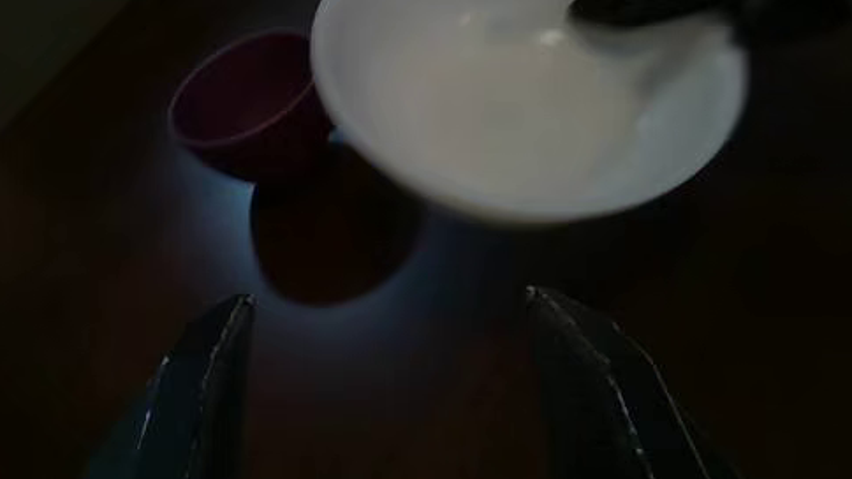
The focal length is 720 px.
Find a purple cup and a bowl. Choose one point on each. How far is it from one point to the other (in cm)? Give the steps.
Purple cup: at (263, 92), depth: about 40.9 cm
Bowl: at (513, 113), depth: about 30.9 cm
Difference in the image plane: about 11.9 cm
Depth difference = 40.9 - 30.9 = 10.0 cm
Total distance = sqrt(difference in the image plane^2 + depth difference^2) = sqrt(11.9^2 + 10.0^2) = 15.5 cm
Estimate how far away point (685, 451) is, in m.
0.073
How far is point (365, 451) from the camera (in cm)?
27.1
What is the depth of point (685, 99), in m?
0.269
